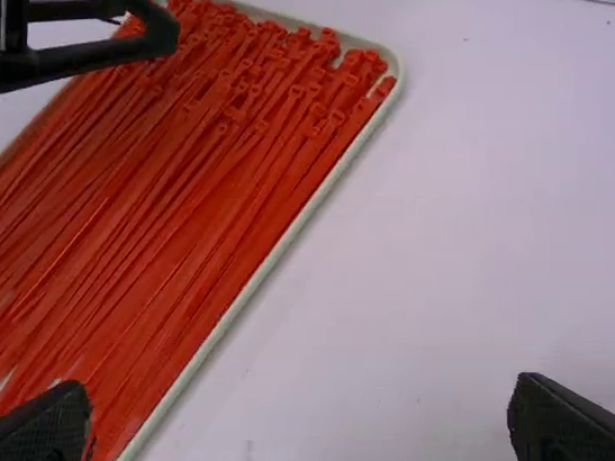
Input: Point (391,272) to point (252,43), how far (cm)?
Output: 21.1
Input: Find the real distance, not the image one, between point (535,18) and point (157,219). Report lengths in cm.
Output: 28.5
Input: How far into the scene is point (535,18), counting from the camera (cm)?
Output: 29.8
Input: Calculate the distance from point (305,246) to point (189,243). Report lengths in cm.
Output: 7.4
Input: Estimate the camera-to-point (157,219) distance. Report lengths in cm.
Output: 28.9
